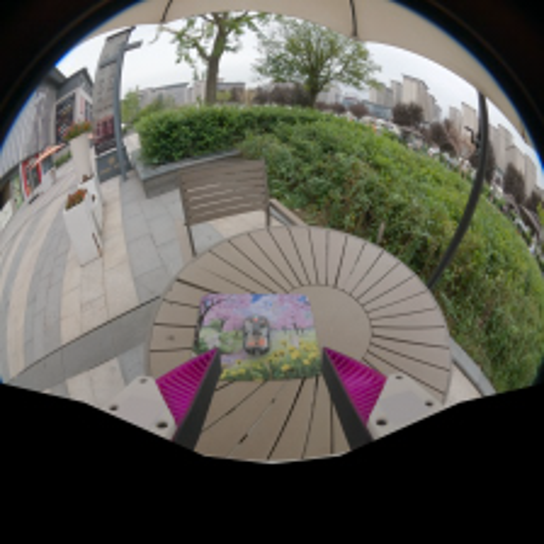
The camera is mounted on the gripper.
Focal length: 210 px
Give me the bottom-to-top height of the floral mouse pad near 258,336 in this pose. About 30 mm
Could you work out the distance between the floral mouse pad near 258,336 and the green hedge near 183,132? About 3405 mm
